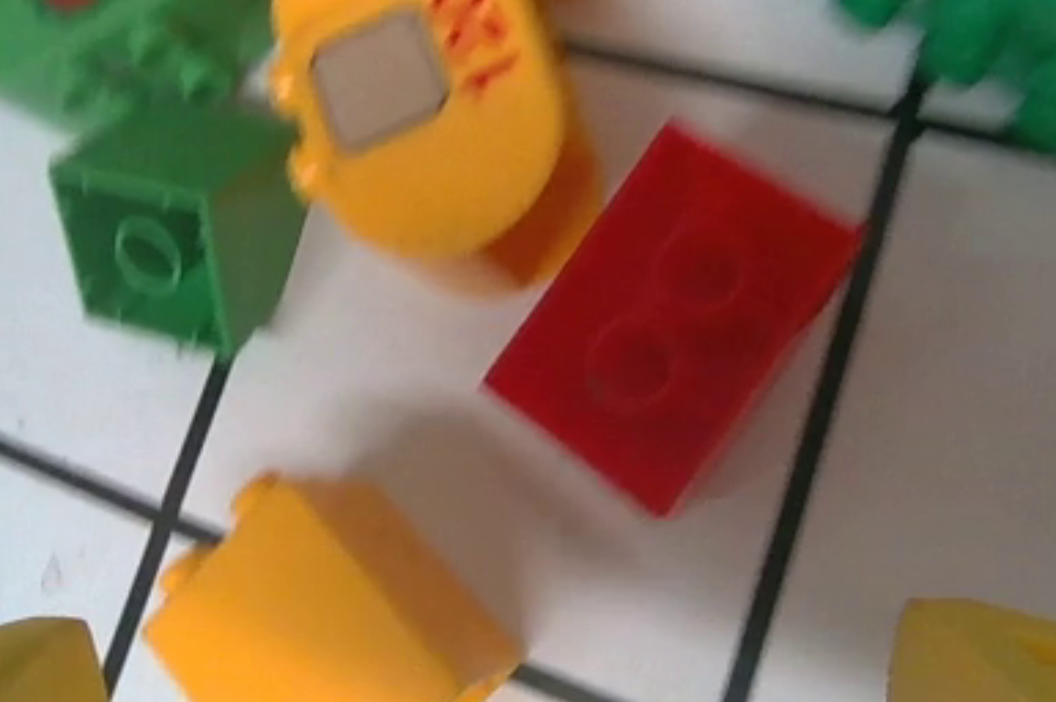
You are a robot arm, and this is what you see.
- If your eyes travel up the frame, which of the green square brick near (x=182, y=215) or the yellow brick near (x=330, y=648) is the final one they meet?
= the green square brick
- Using top-left origin pixel coordinates, which of the yellow brick near (x=330, y=648) or the green square brick near (x=182, y=215) has the maximum vertical coordinate?
= the yellow brick
